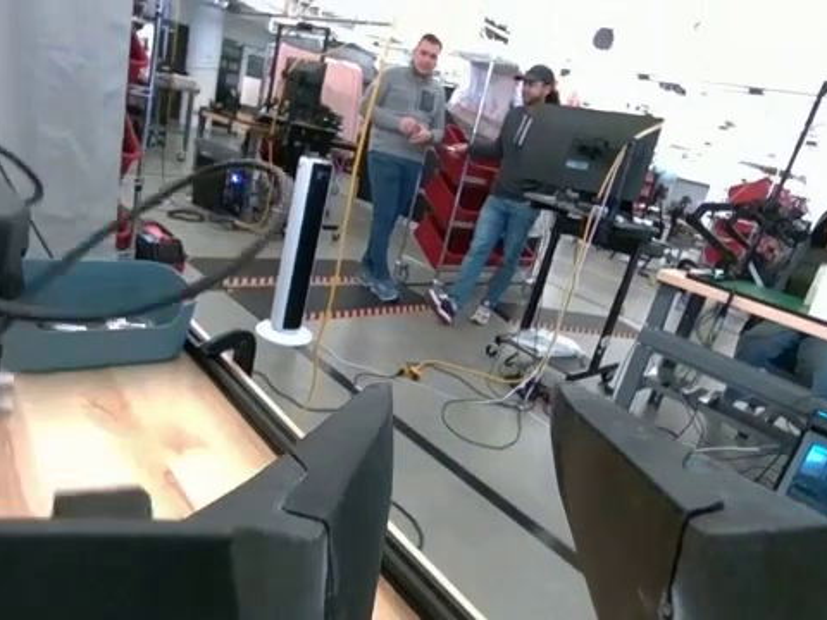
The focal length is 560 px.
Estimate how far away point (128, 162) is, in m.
2.24
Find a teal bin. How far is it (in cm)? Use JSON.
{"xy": [105, 285], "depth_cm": 68.7}
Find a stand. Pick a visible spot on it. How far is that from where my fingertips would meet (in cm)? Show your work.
Where the fingertips would meet: at (469, 408), depth ≈ 10.9 cm
Stand: at (281, 329), depth ≈ 288.9 cm
Forward = object depth - fingertip depth = 288.9 - 10.9 = 278.0 cm
Right of the fingertips ≈ -70.3 cm
Down from the fingertips ≈ 6.6 cm
Distance = √(forward² + right² + down²) = √(278.0² + (-70.3)² + 6.6²) = 286.8 cm
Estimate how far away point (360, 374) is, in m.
2.76
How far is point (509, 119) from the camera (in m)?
3.31
